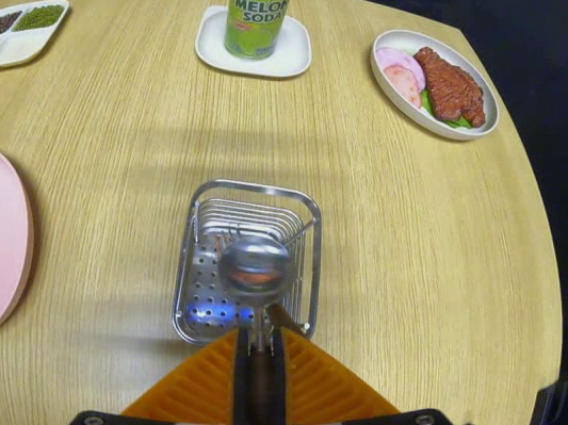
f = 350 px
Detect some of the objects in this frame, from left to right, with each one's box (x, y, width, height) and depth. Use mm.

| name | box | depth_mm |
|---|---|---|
| white divided dish | [195, 5, 116, 73] | 394 |
| white divided dish | [369, 30, 131, 111] | 421 |
| brown meat patty | [415, 47, 70, 81] | 375 |

